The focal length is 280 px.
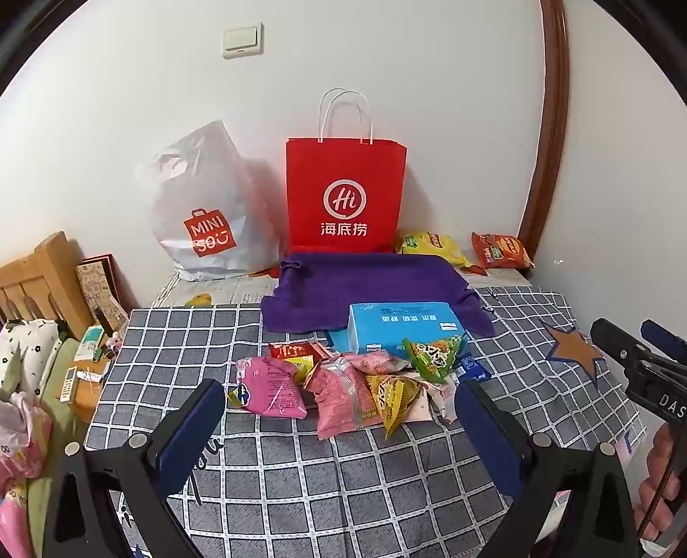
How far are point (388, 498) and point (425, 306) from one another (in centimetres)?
26.6

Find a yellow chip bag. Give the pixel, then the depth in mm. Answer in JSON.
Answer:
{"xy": [430, 247], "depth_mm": 630}

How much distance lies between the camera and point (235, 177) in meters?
0.448

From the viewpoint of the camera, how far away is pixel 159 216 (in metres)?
0.450

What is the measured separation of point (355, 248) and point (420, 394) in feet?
1.179

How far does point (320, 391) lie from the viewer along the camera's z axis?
288 mm

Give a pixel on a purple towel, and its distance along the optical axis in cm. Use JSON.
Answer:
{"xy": [367, 287], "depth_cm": 53.0}

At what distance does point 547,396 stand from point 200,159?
0.659 meters

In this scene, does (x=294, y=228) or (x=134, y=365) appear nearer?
(x=134, y=365)

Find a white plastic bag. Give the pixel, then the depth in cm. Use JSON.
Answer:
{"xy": [201, 207], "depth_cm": 45.1}

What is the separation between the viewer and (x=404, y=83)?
49.4 centimetres

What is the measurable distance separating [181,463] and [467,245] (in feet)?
2.670

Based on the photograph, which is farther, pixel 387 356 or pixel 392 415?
pixel 387 356

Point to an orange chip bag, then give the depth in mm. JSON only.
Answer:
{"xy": [501, 252], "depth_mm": 663}

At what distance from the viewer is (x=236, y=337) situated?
0.391m

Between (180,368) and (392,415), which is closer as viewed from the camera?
(392,415)

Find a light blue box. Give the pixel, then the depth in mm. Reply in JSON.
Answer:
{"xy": [401, 328], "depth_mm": 349}

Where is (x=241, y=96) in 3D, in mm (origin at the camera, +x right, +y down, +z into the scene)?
(-214, -398, 470)

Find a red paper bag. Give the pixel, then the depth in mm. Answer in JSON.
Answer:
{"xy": [345, 193], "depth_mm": 526}

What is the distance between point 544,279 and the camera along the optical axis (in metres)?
0.670

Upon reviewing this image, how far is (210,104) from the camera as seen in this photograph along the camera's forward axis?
464 millimetres

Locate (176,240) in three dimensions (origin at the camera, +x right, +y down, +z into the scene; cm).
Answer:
(-34.2, -8.6, 48.8)

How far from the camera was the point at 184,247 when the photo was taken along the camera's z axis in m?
0.493
